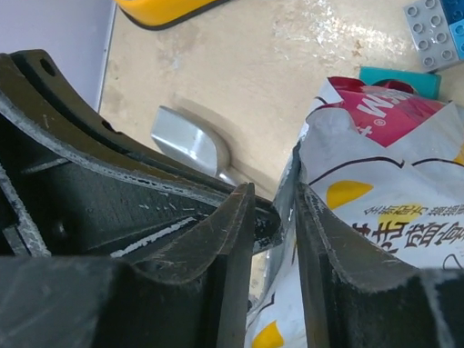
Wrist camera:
(1) tcp to the metal scoop at (x=189, y=143) along the approach axis, how far
A) 46 centimetres
B) 12 centimetres
C) 29 centimetres
D) 19 centimetres
Solution: C)
(2) do i go right to grab the metal scoop at (x=189, y=143)?
A) Yes
B) No
Solution: B)
